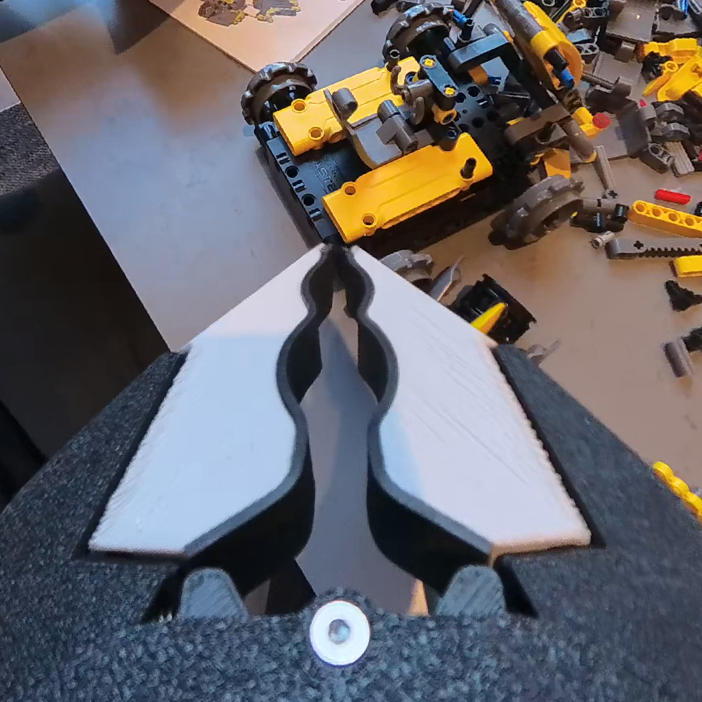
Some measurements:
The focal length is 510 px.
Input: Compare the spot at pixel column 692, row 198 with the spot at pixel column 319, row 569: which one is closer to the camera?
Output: The spot at pixel column 319, row 569
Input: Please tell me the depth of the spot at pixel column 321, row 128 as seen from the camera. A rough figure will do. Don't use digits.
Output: Twenty-two centimetres
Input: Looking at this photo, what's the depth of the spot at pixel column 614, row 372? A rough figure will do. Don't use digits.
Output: Twenty-four centimetres
